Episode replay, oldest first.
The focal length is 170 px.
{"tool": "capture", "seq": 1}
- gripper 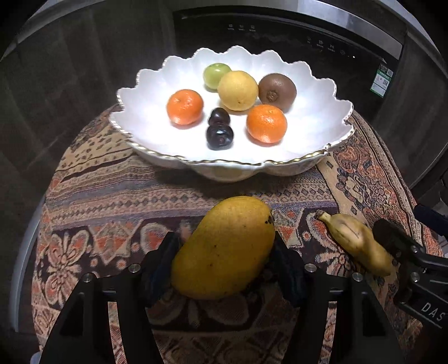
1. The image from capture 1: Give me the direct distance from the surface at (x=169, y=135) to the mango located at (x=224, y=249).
Around 6 in.
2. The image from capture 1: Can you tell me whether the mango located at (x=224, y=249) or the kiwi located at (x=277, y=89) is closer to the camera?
The mango.
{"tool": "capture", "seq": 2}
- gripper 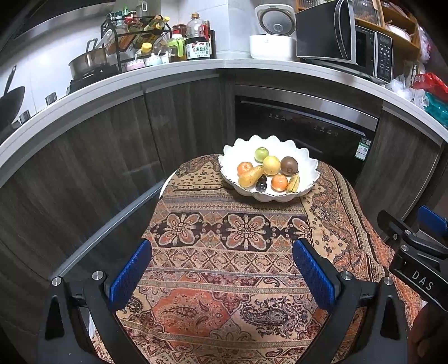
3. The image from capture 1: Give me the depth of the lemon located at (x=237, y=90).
Around 7 in.
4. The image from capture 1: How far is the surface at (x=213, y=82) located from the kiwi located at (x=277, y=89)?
Around 4 in.
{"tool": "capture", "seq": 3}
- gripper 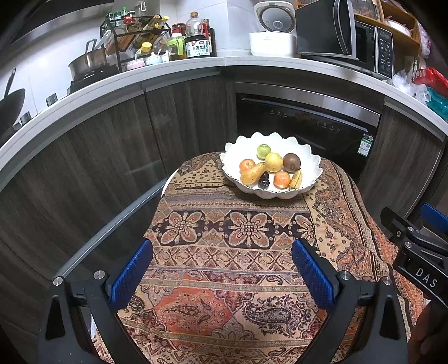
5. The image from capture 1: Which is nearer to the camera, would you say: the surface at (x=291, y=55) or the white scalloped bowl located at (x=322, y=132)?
The white scalloped bowl located at (x=322, y=132).
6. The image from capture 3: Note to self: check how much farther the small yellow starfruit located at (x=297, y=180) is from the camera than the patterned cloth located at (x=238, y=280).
Around 5 in.
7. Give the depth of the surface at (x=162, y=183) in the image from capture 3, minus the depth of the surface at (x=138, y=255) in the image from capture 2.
20 in.
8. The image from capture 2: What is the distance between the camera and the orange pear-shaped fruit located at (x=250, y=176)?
Around 17 in.
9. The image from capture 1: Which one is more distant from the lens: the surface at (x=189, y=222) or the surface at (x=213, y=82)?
The surface at (x=213, y=82).
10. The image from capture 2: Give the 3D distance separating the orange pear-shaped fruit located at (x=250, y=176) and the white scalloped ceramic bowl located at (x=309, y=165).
Around 8 in.
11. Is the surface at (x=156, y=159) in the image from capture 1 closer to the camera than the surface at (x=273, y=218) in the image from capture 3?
Yes.
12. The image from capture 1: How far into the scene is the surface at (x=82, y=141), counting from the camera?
Around 8 in.
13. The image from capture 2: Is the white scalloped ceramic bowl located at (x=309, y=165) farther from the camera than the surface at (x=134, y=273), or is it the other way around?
The white scalloped ceramic bowl located at (x=309, y=165).
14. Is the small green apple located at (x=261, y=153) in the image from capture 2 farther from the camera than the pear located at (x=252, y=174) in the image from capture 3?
Yes.
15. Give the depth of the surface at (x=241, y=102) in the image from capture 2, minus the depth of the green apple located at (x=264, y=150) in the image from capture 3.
6 in.
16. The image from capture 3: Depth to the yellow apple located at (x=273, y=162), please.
Around 18 in.
